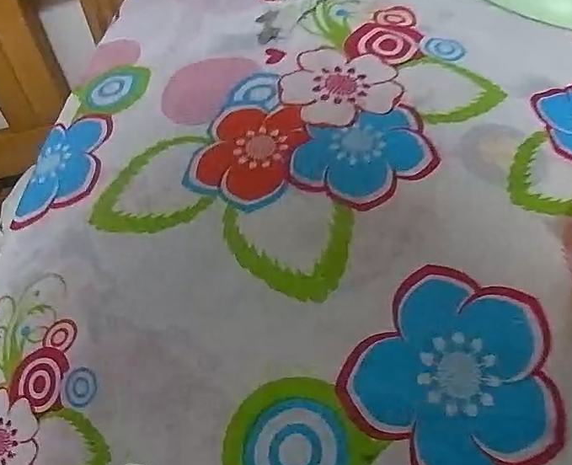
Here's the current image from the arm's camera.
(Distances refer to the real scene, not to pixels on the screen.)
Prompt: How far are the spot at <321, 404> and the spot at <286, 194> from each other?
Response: 10.3 cm

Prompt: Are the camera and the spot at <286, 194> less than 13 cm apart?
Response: Nope

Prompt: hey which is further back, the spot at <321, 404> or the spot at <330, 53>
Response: The spot at <330, 53>

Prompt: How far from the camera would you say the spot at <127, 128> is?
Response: 28.9 cm

